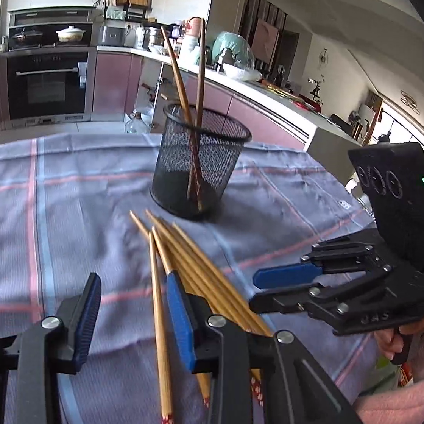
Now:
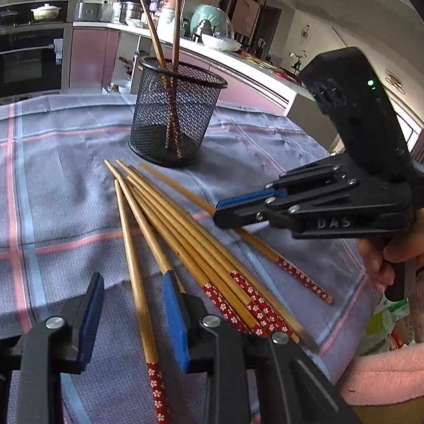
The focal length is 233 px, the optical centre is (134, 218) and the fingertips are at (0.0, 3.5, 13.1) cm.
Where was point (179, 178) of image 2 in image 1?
[199, 233]
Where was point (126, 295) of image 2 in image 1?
[140, 354]
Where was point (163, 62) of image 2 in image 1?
[187, 109]
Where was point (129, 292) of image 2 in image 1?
[144, 351]
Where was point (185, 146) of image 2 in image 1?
[206, 198]
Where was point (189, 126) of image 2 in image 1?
[211, 176]
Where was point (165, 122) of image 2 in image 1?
[187, 170]
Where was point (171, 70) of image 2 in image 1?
[195, 122]
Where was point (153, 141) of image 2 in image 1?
[175, 190]
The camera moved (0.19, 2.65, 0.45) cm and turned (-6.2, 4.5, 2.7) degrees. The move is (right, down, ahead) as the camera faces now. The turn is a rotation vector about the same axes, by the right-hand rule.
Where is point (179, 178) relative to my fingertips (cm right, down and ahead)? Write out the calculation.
In image 1: (199, 233)
Lens distortion: small
Without the rotation = (199, 233) rotated by (6.2, -4.5, -2.7) degrees = (180, 205)
Shift in y = 205 - 178 = 27 px
Pixels from centre = 205 - 218 = -13 px
Depth = (focal length × move down - pixels from centre × move ahead) / shift = (233 × 2.65 - (-13) × 0.45) / 27 = (617.45 - (-5.85)) / 27 = 623.3 / 27 = 23.1 cm
Right of the camera ≈ 4.6 cm
Down from the camera ≈ -4.1 cm
Offset = (right, down, depth) - fingertips = (4.6, -4.1, 23.1) - (0.0, 3.5, 13.1) = (4.6, -7.6, 10.0) cm
Between the fingers? no
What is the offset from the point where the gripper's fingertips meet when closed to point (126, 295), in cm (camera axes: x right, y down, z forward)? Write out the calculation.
In image 1: (140, 354)
Lens distortion: too large to triangulate
Depth ≈ 13.9 cm
Right of the camera ≈ -0.5 cm
Down from the camera ≈ 4.8 cm
Offset = (right, down, depth) - fingertips = (-0.5, 4.8, 13.9) - (0.0, 3.5, 13.1) = (-0.5, 1.3, 0.8) cm
Between the fingers? maybe
